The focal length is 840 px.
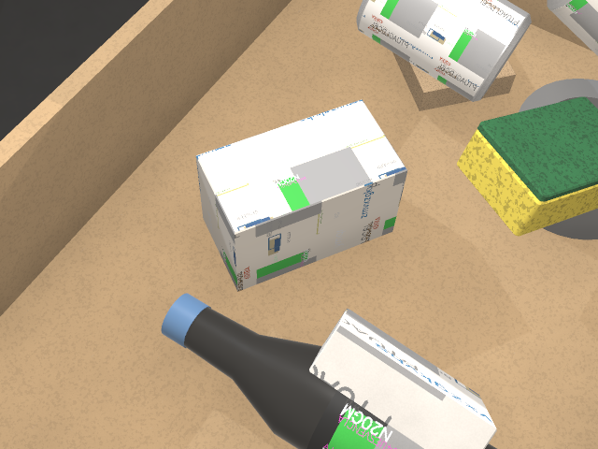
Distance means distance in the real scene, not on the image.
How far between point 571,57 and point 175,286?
1.261 ft

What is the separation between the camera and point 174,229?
0.598 meters

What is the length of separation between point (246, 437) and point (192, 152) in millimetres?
225

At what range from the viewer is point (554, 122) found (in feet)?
1.762

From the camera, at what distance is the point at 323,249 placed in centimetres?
57.7

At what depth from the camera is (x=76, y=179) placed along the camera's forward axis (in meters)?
0.557

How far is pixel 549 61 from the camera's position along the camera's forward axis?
2.289ft

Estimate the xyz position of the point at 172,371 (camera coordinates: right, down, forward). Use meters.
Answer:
(-0.082, 0.095, 0.540)

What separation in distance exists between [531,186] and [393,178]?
8.9 cm

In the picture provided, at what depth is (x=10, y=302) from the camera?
560mm

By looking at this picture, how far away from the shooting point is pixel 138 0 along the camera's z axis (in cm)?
205.9

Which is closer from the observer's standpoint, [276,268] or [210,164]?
[210,164]

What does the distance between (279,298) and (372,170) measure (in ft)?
0.360

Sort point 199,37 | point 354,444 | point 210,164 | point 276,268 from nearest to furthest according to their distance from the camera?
point 354,444, point 210,164, point 276,268, point 199,37

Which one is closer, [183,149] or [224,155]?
[224,155]

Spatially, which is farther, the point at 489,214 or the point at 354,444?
the point at 489,214

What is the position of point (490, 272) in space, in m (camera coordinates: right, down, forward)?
(0.134, 0.034, 0.588)

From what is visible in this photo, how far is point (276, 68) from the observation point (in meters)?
0.683

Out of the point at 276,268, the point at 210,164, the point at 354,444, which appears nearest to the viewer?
the point at 354,444

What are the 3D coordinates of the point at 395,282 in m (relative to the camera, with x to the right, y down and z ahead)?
(0.067, 0.040, 0.581)

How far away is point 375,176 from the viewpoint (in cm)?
53.4

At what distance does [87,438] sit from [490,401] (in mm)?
255
